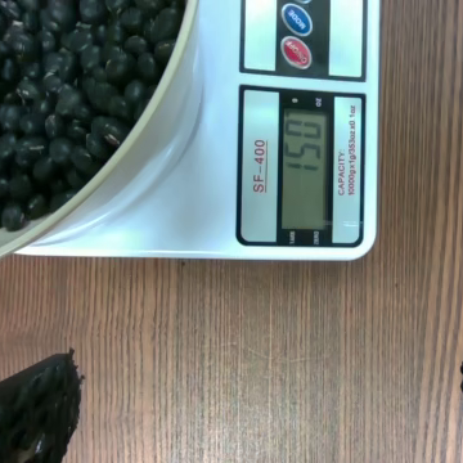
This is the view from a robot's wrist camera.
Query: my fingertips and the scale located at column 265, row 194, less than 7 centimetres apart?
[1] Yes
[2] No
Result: 2
